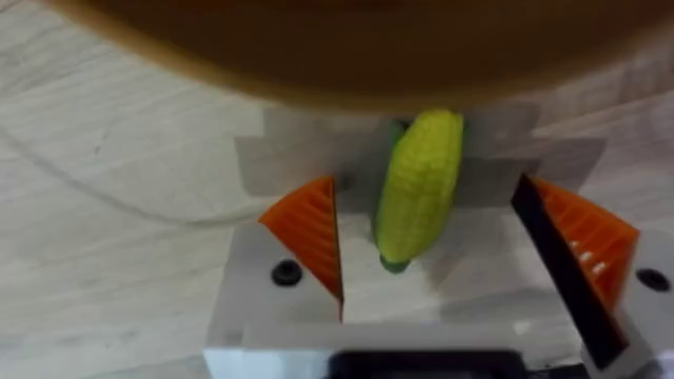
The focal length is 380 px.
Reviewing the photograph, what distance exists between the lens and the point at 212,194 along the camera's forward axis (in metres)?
0.16

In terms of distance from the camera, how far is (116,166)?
0.15 metres

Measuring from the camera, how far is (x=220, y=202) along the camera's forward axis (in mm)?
166

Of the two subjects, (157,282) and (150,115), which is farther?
(157,282)

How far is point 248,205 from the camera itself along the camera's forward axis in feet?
0.56

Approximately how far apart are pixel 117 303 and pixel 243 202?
10.7cm

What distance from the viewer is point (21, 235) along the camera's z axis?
0.17 m

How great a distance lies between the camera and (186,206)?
16.7 cm

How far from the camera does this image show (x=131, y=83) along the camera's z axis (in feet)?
0.43

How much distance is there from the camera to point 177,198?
0.16 meters

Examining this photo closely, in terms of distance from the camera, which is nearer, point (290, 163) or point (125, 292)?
point (290, 163)

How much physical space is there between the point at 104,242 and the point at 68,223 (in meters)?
0.02

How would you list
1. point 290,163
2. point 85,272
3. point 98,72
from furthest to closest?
point 85,272 → point 290,163 → point 98,72

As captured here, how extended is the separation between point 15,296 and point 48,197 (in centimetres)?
8.4

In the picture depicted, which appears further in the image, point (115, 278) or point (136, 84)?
point (115, 278)

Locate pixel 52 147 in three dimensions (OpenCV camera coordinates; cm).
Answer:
(-10.6, -1.7, 14.5)

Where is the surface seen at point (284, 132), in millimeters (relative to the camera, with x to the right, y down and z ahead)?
(-19, -24, 148)

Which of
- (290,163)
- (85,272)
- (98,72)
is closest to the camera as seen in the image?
(98,72)

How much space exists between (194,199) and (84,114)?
0.166ft

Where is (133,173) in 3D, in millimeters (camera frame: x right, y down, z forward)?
(-80, -8, 153)

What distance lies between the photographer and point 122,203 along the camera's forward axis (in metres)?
0.16

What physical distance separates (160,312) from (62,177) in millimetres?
98

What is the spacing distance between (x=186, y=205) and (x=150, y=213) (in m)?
0.02
